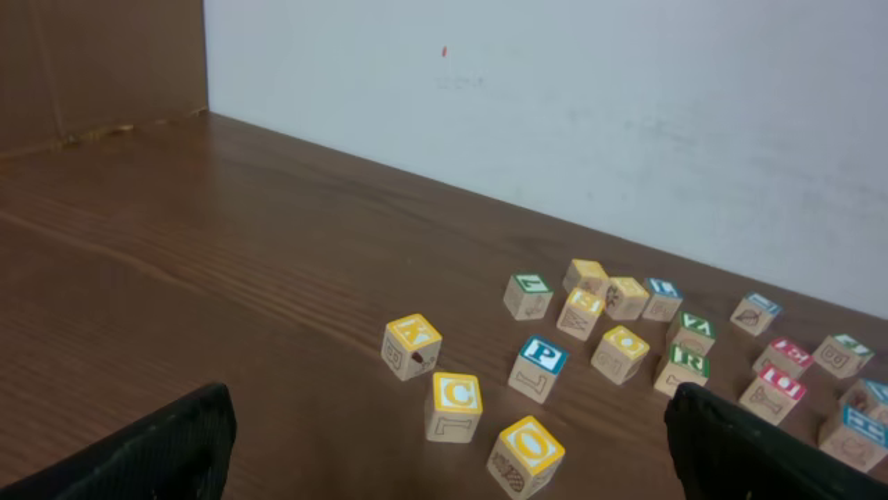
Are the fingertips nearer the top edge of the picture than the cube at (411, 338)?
No.
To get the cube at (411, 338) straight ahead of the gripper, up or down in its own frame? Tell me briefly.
You'd move down.
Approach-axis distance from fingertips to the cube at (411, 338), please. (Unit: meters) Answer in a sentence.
The forward distance from the fingertips along the gripper's axis to the cube at (411, 338) is 0.183 m.
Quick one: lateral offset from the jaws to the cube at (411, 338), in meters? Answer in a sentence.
Seen from the wrist camera, the cube at (411, 338) is offset from the fingertips by 0.024 m left.
